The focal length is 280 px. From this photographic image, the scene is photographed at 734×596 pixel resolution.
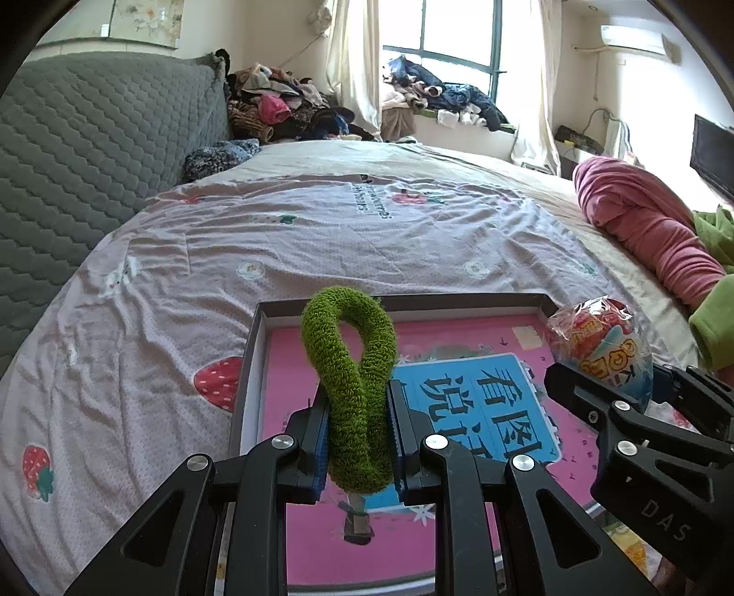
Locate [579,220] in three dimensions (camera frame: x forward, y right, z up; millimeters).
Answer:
(617, 635, 275)

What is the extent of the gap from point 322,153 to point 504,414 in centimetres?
104.7

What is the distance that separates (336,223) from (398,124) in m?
2.196

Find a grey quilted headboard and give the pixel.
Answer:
(92, 151)

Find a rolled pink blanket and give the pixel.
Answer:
(642, 225)

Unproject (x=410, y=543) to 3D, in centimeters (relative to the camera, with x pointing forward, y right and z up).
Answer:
(13.0, 2.9, -14.1)

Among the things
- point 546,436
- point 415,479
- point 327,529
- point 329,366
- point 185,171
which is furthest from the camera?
point 185,171

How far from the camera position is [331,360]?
0.349 feet

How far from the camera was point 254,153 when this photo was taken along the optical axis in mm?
976

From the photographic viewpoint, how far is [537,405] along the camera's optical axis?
0.203 m

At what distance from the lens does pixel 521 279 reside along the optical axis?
0.327 meters

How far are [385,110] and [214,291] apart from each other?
2318 mm

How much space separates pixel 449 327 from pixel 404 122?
2423mm

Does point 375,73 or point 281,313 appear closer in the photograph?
point 281,313

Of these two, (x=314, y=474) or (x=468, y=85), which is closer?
(x=314, y=474)

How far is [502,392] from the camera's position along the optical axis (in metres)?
0.214

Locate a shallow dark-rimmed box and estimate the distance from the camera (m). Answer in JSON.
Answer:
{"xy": [413, 300], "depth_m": 0.261}

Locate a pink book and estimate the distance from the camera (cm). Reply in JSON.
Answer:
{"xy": [294, 394], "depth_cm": 20.8}

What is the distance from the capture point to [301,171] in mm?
712

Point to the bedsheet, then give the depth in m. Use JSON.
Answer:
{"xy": [230, 257], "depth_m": 0.330}

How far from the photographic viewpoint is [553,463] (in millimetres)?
162

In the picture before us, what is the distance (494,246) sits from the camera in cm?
38.0
